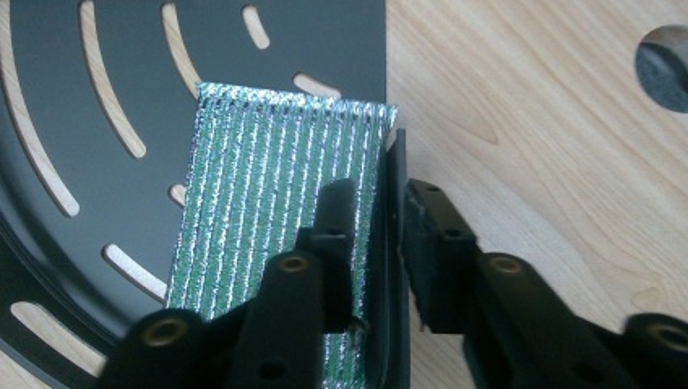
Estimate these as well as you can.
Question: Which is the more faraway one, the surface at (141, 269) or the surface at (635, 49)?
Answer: surface at (635, 49)

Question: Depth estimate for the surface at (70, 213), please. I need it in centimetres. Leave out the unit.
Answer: 16.4

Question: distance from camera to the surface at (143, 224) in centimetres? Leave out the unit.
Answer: 16.5

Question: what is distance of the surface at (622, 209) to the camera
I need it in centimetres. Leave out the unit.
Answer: 17.7

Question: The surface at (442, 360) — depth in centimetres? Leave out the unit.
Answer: 16.4

